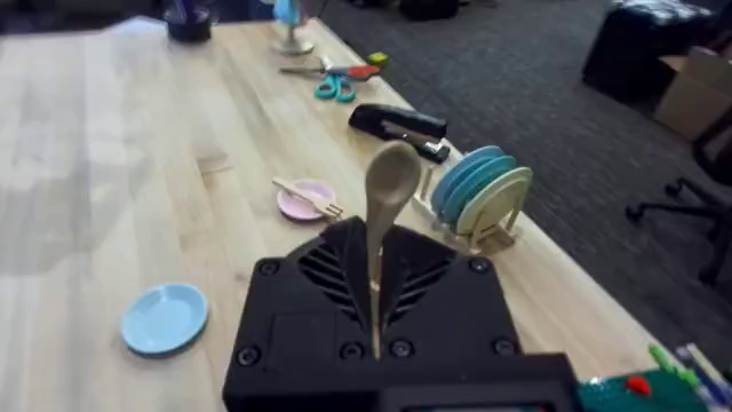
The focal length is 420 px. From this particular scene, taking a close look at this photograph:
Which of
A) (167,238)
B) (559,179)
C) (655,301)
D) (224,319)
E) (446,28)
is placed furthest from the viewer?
(446,28)

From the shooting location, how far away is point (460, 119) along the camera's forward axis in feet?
8.224

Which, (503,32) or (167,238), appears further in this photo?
(503,32)

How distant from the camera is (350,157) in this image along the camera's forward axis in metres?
0.670

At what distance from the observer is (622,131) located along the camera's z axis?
2.614 metres

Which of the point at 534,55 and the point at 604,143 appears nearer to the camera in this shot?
the point at 604,143

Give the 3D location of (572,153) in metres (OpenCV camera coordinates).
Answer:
(1.131, -0.260, 2.351)

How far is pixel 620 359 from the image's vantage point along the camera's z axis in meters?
0.447

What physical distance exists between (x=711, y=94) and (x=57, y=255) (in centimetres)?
310.6

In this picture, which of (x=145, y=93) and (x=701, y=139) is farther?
(x=701, y=139)

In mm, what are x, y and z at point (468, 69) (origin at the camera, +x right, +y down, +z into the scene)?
(711, -957, 3057)

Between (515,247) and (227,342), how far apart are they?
372mm

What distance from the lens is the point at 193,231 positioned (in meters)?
0.518

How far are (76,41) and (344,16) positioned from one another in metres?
3.070

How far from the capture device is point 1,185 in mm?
541

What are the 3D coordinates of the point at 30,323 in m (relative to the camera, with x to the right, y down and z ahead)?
(-0.331, 0.120, 0.406)

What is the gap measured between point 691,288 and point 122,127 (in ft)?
6.631

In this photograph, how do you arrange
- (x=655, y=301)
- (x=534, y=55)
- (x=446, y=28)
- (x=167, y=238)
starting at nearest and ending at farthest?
(x=167, y=238)
(x=655, y=301)
(x=534, y=55)
(x=446, y=28)

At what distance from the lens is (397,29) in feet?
11.617

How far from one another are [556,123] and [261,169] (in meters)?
2.417

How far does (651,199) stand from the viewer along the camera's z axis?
6.925ft

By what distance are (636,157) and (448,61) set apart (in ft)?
4.695

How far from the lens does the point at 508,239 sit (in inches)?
21.94
